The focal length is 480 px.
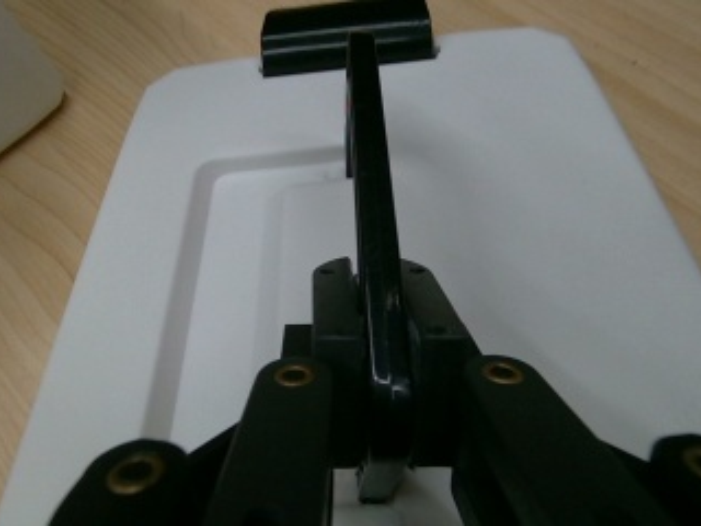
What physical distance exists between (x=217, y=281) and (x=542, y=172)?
128 millimetres

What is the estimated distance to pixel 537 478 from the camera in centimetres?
5.3

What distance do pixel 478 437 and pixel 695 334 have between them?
111 mm

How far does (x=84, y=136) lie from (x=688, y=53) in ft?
0.91

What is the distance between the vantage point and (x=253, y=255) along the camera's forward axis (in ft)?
0.59

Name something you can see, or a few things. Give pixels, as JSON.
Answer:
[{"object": "black clip", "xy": [342, 33]}]

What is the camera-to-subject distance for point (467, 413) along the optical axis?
7.0 cm

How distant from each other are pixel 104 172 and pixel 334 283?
170 mm

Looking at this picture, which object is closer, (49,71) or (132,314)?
(132,314)

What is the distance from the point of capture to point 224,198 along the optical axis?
192mm

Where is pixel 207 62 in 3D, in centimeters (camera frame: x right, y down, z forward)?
(-7.2, -10.0, 23.4)

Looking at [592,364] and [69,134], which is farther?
[69,134]

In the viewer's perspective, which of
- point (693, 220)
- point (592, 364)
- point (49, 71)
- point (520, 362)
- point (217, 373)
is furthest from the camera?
point (49, 71)

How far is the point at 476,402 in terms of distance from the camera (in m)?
0.07

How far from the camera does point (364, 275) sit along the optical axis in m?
0.09

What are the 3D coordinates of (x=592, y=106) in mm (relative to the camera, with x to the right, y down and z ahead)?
(95, -62, 192)

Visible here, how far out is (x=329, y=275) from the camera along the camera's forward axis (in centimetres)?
10.5

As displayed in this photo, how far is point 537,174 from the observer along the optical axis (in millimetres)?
182
